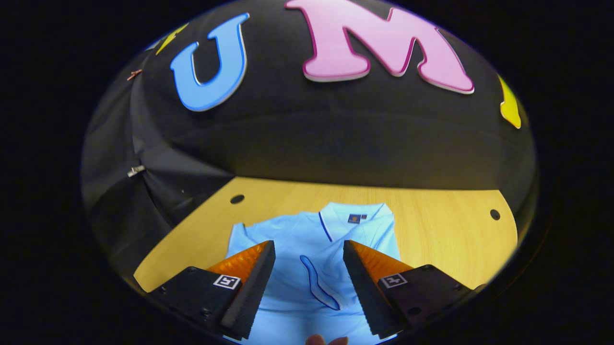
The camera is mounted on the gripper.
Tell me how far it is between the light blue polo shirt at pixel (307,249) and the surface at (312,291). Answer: Roughly 10.0 cm.
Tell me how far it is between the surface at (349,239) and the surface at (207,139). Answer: Roughly 49.3 cm.
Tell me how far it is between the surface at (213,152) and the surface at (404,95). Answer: Roughly 55.4 cm.
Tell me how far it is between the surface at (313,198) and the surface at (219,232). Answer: Roughly 28.0 cm.
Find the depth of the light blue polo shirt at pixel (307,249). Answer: Its depth is about 27.0 cm.
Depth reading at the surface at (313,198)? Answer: Close to 41.9 cm.
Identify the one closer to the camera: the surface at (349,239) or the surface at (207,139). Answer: It looks like the surface at (349,239) is nearer.
